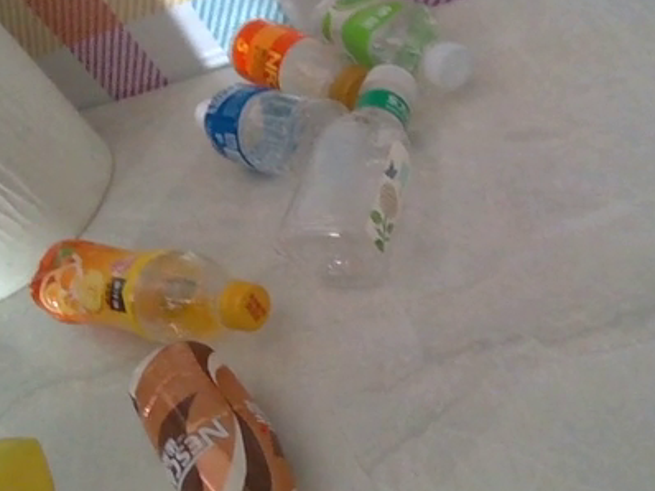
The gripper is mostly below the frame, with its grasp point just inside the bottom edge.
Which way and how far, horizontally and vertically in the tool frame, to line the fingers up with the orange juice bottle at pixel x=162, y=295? left 5.2 inches and down 6.0 inches
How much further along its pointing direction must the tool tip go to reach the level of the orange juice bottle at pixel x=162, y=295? 11.2 inches
